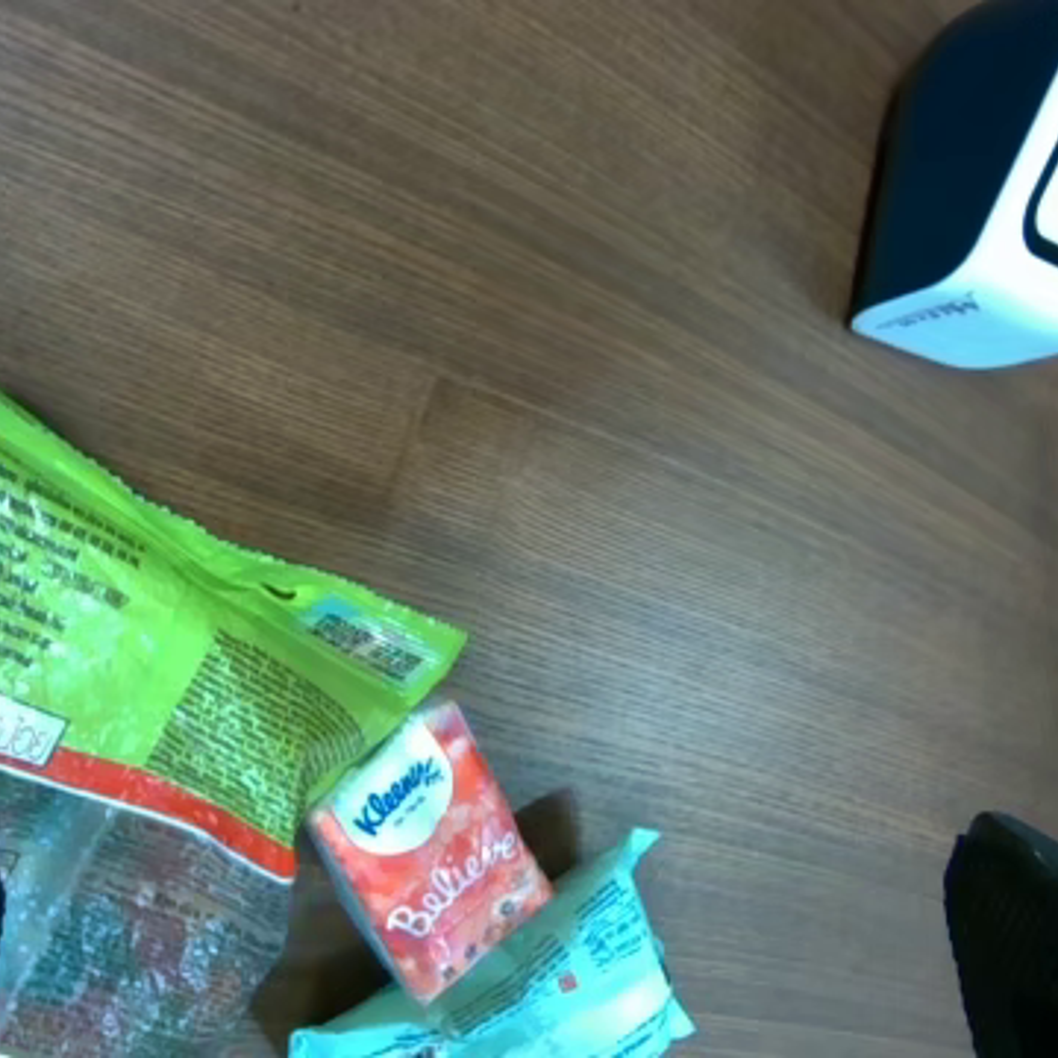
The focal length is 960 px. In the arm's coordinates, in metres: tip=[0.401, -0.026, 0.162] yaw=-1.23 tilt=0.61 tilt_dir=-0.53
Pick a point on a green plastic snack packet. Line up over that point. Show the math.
Green plastic snack packet: at (95, 680)
Spot straight below the gripper: (192, 636)
Offset right in the picture ≈ -0.020 m
Offset up in the picture ≈ -0.009 m
Picture right, in the arm's axes = (cos(yaw), sin(yaw)) = (cos(-1.23), sin(-1.23)) = (0.334, -0.942)
Picture up, in the arm's axes = (-sin(yaw), cos(yaw)) = (0.942, 0.334)
Move = offset right × picture right + offset up × picture up = -0.020 × (0.334, -0.942) + (-0.009) × (0.942, 0.334) = (-0.015, 0.016) m
New position = tip + move = (0.401, -0.026) + (-0.015, 0.016) = (0.386, -0.010) m
Distance to move = √((-0.015)² + 0.016²) = 0.022 m
Already lined up (within 0.02 m)? 0.022 ≥ 0.02, so no
